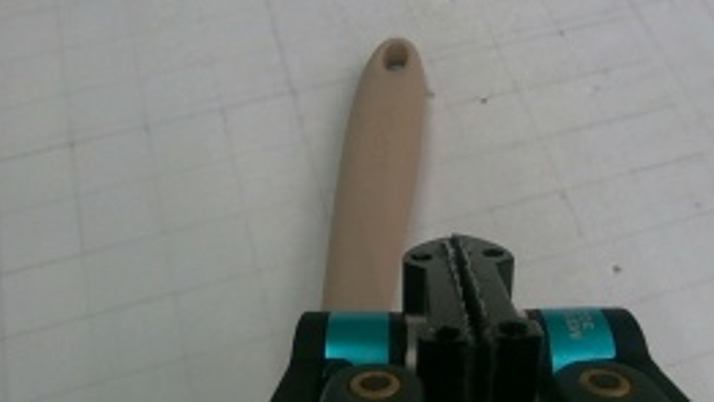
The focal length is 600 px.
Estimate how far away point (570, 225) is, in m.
0.177
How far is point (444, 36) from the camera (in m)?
0.203
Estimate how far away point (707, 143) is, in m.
0.188
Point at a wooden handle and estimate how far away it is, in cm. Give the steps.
Pixel: (384, 124)
Opposite edges: (339, 169), (415, 182)
Span in the image = sqrt((415 - 339)**2 + (182 - 169)**2) = 77 px
Physical span ~ 2.2 cm
Depth = focal length * physical span / span in the image = 600 * 2.2 / 77 = 17.1 cm
